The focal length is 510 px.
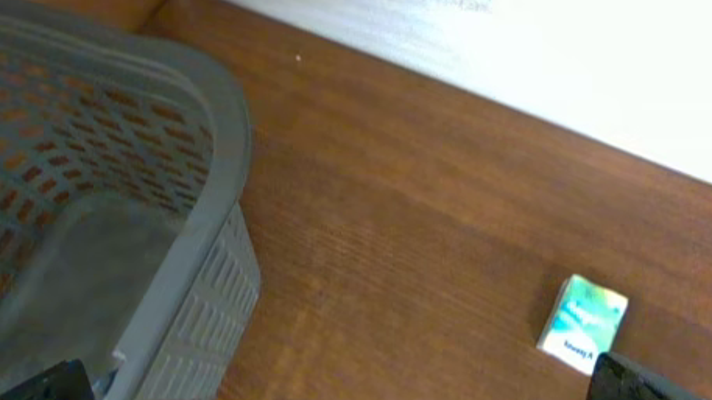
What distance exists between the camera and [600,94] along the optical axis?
502 mm

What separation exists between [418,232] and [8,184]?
39.1 cm

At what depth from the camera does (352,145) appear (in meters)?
0.57

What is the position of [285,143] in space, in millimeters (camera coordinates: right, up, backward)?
(-80, 64, -577)

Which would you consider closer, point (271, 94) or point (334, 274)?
point (334, 274)

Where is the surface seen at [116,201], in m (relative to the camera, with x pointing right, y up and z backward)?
(-0.255, -0.002, -0.531)

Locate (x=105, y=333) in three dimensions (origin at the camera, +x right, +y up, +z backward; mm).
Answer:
(-243, -130, -480)

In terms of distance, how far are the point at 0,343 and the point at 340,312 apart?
33.1 centimetres

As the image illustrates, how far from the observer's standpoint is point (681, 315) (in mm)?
481

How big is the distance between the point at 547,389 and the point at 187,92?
40.1 centimetres

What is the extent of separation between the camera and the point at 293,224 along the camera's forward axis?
0.54 m

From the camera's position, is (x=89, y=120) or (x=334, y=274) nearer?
(x=89, y=120)

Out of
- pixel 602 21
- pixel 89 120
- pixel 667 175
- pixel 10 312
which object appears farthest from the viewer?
pixel 667 175

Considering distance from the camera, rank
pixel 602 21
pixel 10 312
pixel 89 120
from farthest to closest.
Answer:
1. pixel 10 312
2. pixel 602 21
3. pixel 89 120

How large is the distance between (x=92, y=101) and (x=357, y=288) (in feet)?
0.95

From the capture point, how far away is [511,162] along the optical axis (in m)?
0.55

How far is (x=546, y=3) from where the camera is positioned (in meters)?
0.44

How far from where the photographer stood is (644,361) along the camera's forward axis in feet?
1.53

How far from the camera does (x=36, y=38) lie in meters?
0.29

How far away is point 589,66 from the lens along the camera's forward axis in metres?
0.48

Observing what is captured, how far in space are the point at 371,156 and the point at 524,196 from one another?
0.17 metres

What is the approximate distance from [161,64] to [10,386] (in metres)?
0.38
